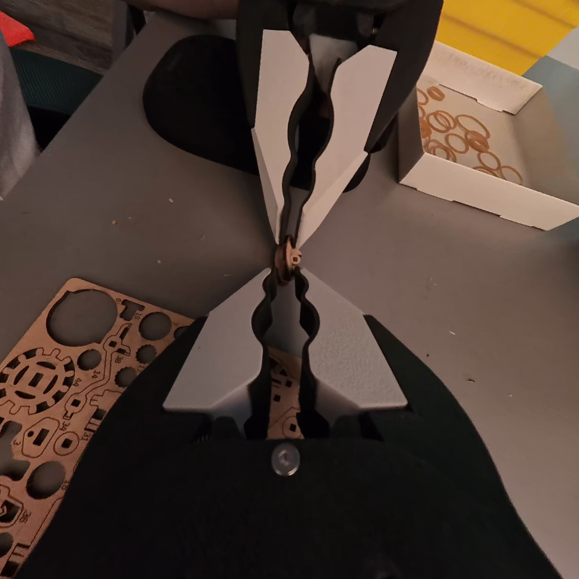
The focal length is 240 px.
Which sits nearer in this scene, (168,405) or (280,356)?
(168,405)

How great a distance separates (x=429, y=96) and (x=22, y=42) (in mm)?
1775

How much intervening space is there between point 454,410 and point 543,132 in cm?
38.3

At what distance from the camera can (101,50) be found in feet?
3.720

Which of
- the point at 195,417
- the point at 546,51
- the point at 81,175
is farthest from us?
the point at 546,51

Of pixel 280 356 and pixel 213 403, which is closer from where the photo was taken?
pixel 213 403

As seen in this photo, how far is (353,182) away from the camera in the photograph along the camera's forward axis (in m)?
0.205

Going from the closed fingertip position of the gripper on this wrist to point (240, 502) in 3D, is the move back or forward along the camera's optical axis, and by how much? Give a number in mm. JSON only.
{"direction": "back", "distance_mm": 109}

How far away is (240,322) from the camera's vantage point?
0.092 meters

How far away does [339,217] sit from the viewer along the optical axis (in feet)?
0.642

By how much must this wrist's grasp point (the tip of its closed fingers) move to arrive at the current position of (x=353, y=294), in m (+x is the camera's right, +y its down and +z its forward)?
(0.048, 0.017, 0.021)

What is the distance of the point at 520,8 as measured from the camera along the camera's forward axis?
23.4 cm

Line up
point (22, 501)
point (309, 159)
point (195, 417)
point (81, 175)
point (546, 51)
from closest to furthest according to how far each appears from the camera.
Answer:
point (195, 417) < point (22, 501) < point (81, 175) < point (309, 159) < point (546, 51)

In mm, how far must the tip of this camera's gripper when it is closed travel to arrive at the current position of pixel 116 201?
120

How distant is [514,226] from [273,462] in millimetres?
310

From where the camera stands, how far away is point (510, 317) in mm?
199

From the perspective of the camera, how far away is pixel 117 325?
13.1cm

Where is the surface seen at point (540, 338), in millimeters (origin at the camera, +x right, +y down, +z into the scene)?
(205, 40, 198)

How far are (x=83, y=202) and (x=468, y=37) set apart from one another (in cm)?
40.1

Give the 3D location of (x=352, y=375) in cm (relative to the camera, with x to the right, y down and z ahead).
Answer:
(1.9, 2.5, 7.2)

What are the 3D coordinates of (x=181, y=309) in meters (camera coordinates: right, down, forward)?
(-0.064, 0.012, 0.145)

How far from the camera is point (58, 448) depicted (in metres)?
0.109

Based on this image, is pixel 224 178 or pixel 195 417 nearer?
pixel 195 417

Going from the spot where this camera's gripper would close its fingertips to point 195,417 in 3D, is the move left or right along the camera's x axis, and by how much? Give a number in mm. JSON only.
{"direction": "left", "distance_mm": 22}

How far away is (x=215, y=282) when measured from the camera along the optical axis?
15.5cm

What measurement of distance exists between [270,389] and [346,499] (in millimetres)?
41

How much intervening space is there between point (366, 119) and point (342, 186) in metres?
0.031
